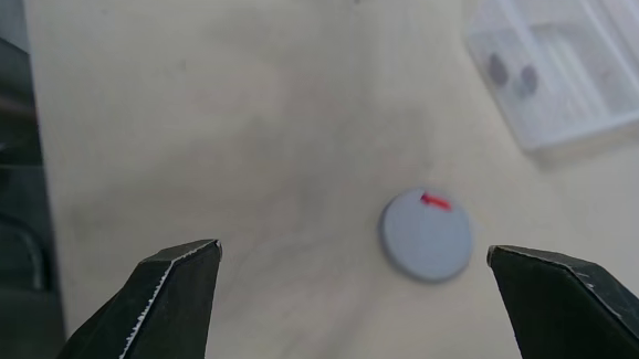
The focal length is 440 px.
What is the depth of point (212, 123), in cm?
21.6
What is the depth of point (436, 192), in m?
0.24
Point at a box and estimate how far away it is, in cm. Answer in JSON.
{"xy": [565, 52], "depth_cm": 30.8}
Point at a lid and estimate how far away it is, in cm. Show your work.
Pixel: (426, 234)
Opposite edges: (425, 190), (425, 281)
Span in the image = 281 - 190 = 91 px
True span ≈ 4.9 cm
Depth = focal length * true span / span in the image = 440 * 4.9 / 91 = 23.7 cm
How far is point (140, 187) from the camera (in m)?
0.20
